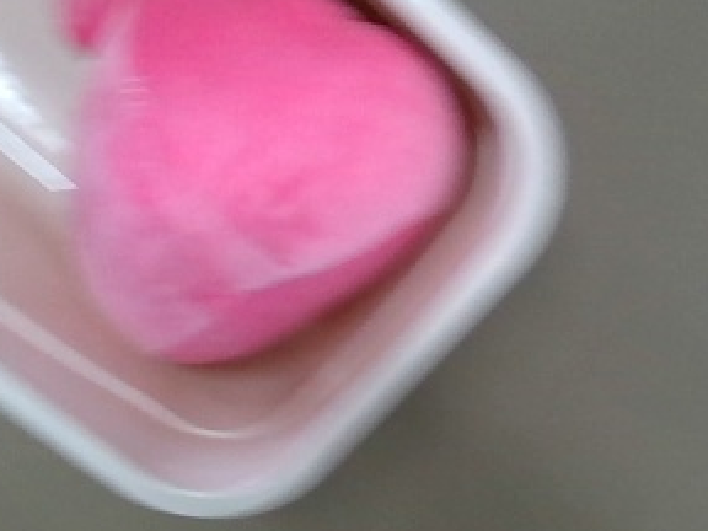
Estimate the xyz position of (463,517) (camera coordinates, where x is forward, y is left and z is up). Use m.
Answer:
(0.564, -0.066, -0.150)

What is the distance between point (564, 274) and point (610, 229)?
35 millimetres

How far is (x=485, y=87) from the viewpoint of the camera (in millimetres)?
367

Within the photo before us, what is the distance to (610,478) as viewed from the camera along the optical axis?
1.817ft

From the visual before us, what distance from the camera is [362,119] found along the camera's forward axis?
0.379 m

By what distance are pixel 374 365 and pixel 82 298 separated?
0.183 m

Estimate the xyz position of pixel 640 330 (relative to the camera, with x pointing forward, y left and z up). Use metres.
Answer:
(0.529, -0.163, -0.037)

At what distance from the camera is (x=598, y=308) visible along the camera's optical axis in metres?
0.526

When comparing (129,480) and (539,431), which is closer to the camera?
(129,480)

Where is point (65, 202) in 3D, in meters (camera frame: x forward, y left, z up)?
(0.519, 0.152, 0.033)

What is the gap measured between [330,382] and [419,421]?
137 mm

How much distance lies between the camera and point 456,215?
0.414 meters

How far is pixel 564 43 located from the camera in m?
0.488

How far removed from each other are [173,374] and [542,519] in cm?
24.3

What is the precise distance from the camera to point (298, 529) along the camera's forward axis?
569mm

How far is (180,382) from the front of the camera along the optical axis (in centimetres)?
46.3

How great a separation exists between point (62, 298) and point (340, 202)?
182 millimetres

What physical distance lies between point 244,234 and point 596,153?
0.216 metres

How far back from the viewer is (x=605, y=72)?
0.491 meters

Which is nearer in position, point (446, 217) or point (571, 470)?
point (446, 217)

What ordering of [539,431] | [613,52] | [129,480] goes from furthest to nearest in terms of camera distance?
[539,431], [613,52], [129,480]

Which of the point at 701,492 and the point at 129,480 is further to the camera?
the point at 701,492

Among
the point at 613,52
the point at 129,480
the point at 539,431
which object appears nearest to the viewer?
the point at 129,480
